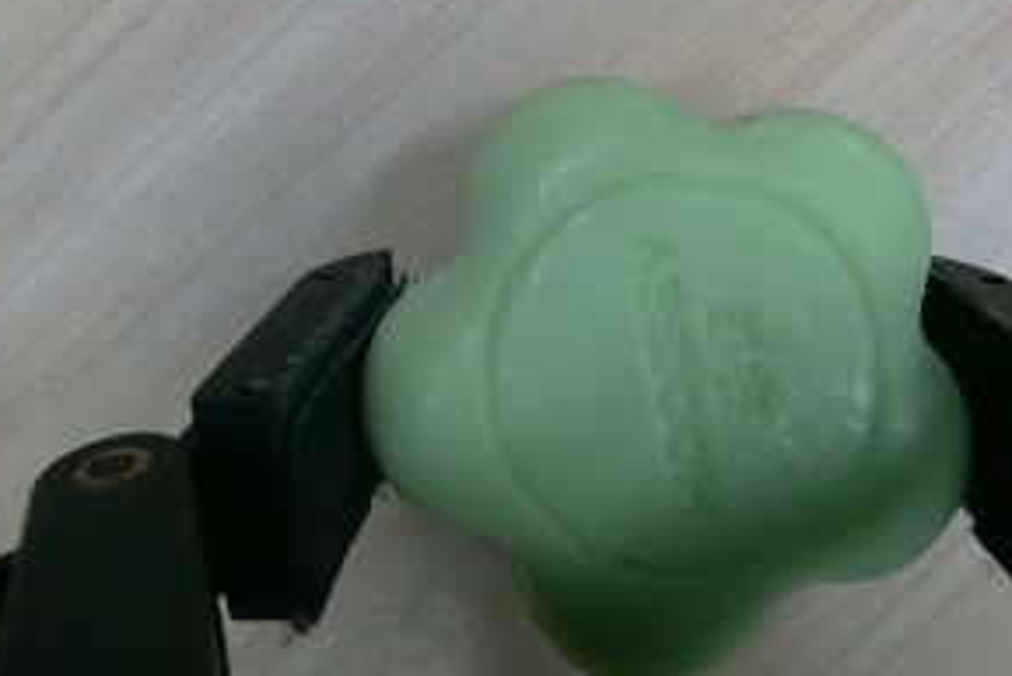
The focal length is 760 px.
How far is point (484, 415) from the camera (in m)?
0.070
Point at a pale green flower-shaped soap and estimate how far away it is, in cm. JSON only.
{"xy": [667, 404], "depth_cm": 7.0}
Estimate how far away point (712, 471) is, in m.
0.070
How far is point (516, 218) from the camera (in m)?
0.072
